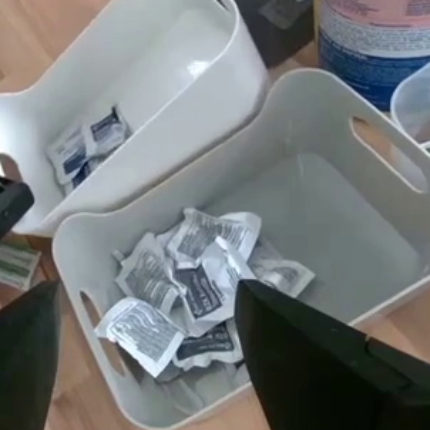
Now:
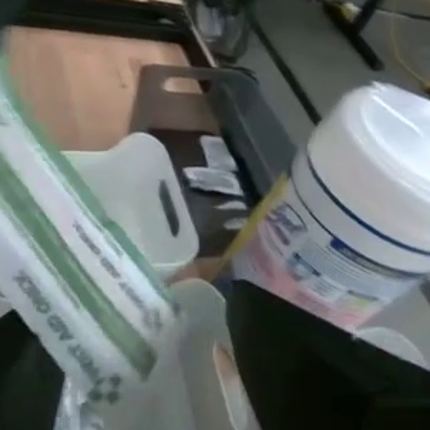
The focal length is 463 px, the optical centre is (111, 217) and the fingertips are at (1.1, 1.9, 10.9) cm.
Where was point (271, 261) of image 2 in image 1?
out of view
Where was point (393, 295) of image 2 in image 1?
out of view
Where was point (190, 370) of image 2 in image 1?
[335, 159]
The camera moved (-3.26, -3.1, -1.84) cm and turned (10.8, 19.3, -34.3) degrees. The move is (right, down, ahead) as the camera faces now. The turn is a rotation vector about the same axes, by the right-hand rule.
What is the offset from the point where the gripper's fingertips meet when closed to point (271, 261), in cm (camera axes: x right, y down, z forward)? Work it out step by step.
Match in image 1: out of view, so can't triangulate
Depth by eye ≈ 30.5 cm
Right of the camera = (x - centre x) · depth / focal length = (271 - 111) · 30.5 / 463 = 10.5 cm
Down from the camera = (y - centre y) · depth / focal length = (261 - 217) · 30.5 / 463 = 2.9 cm
From the fingertips = (right, down, depth) - fingertips = (10.5, 2.9, 30.5) - (1.1, 1.9, 10.9) = (9.4, 1.0, 19.6) cm
Would the fingertips close on that exact spot? no
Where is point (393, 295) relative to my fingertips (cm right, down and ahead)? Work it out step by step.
Match in image 1: out of view, so can't triangulate
Depth by eye ≈ 27.8 cm
Right of the camera ≈ 17.1 cm
Down from the camera ≈ 4.7 cm
From the fingertips = (right, down, depth) - fingertips = (17.1, 4.7, 27.8) - (1.1, 1.9, 10.9) = (16.0, 2.8, 16.9) cm
Would the fingertips close on that exact spot? no
